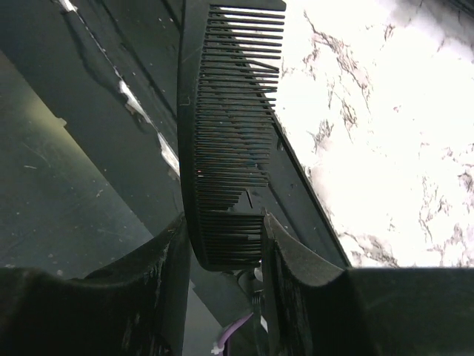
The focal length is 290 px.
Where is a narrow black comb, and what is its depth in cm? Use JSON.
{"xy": [227, 76], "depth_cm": 10.6}
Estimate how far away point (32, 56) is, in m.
0.219
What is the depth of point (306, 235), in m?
0.313
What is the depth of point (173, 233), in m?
0.111
